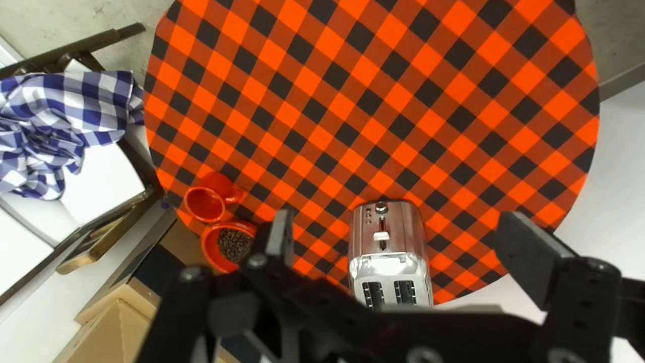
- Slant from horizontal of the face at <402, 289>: 6 deg
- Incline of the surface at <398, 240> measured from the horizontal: 82 deg
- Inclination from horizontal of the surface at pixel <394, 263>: 38 deg
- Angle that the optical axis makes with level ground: 58 deg
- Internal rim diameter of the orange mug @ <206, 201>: 0.08 m
